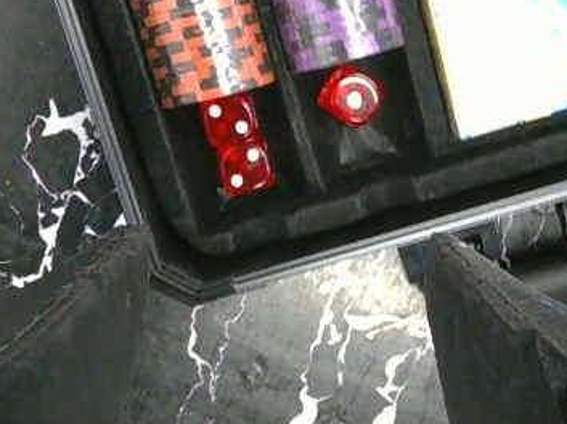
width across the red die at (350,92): 2.1 cm
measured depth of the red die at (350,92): 24.4 cm
